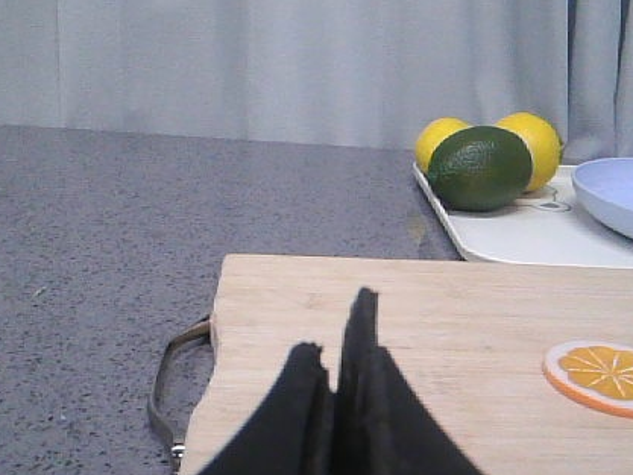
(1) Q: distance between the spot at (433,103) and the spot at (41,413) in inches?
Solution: Approx. 22.6 inches.
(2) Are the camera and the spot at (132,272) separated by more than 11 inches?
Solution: Yes.
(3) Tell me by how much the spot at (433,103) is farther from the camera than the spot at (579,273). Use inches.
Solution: Approx. 13.8 inches.
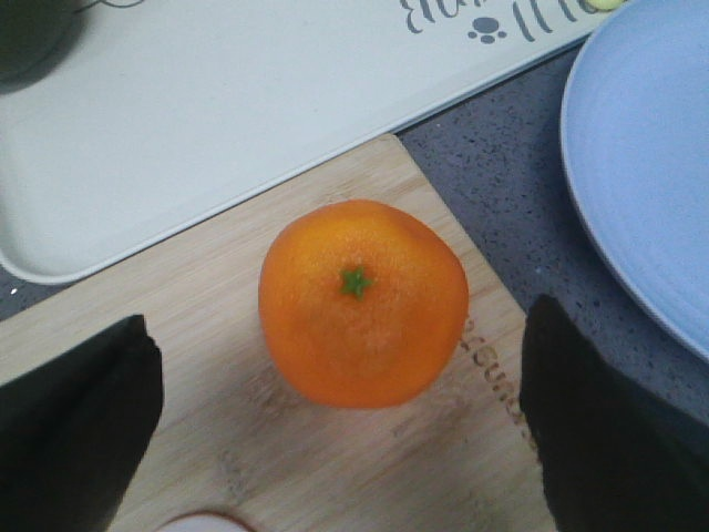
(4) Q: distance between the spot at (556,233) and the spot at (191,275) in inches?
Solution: Approx. 6.5 inches.
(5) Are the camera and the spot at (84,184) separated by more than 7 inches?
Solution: Yes.
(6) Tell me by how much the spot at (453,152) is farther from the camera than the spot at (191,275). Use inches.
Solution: Approx. 1.5 inches.
